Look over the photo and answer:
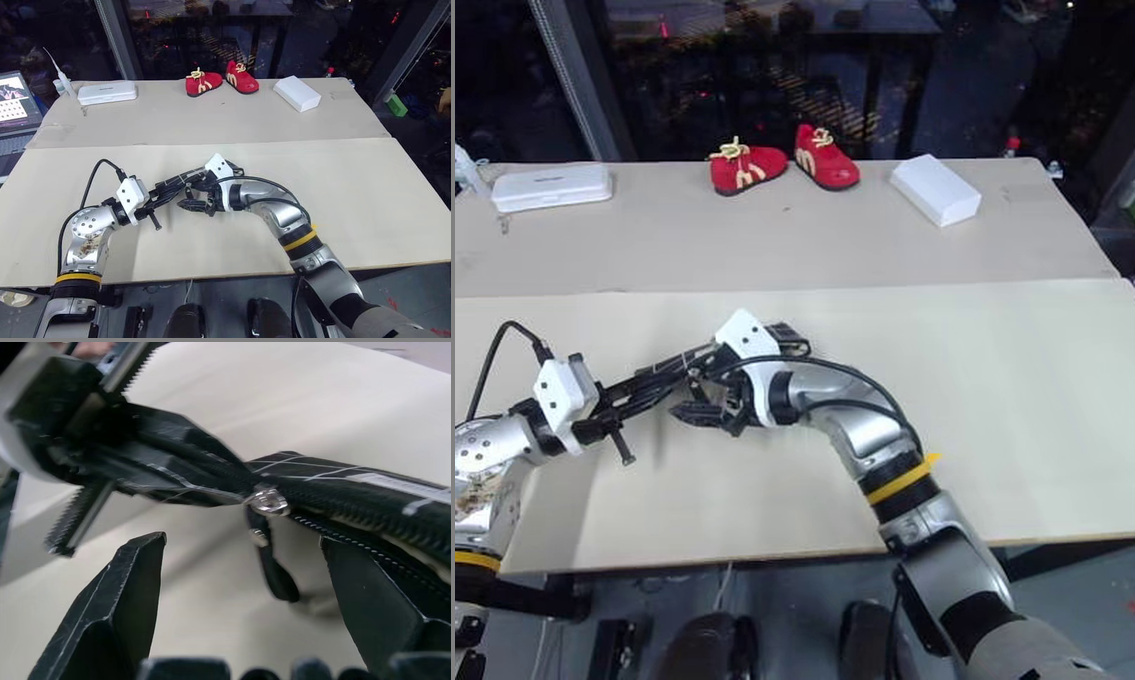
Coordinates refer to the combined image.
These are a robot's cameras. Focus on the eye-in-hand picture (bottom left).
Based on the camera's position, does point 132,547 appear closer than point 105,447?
Yes

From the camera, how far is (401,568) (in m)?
0.066

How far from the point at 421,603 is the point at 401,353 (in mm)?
336

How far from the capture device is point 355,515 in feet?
0.248

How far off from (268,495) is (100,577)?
54 millimetres

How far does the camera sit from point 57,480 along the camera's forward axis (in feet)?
0.393

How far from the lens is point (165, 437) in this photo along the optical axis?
0.103 metres

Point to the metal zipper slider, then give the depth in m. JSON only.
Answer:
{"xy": [269, 501], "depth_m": 0.089}

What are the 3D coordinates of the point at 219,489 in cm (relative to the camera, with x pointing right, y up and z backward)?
(-0.1, 0.7, -9.2)

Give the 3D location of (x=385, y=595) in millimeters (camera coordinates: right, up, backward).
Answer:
(39, -20, -65)

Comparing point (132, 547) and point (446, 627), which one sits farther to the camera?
point (132, 547)

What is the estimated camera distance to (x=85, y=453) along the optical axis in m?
0.112

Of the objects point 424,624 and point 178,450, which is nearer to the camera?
point 424,624

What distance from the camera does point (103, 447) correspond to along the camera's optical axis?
11.1 cm

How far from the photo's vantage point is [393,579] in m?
0.064

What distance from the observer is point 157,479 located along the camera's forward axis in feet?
0.321

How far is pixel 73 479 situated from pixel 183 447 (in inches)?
2.16

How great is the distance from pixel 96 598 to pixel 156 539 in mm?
29
